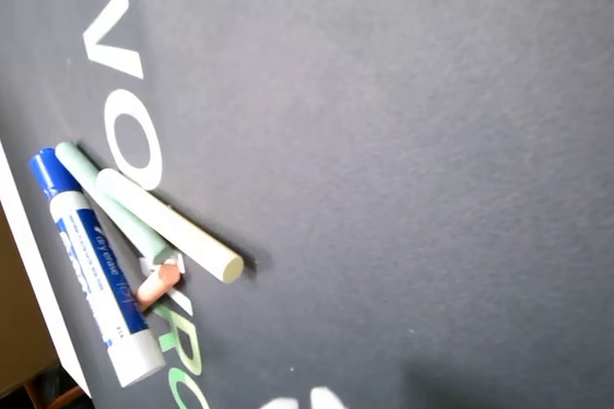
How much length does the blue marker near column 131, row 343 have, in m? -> 0.117 metres
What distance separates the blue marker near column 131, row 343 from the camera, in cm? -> 15.8 centimetres
